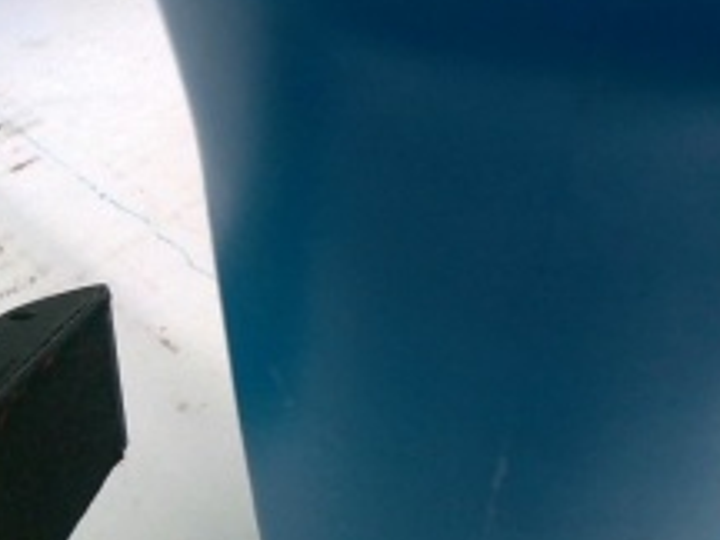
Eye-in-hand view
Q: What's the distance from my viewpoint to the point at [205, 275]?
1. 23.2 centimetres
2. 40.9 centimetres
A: 1.
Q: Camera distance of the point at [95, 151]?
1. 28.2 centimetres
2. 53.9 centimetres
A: 1.
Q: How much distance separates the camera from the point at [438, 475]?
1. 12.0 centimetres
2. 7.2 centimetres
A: 2.
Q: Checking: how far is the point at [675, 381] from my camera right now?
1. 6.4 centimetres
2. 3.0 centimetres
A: 1.
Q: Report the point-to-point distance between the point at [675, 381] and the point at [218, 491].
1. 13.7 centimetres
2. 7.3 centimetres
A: 1.
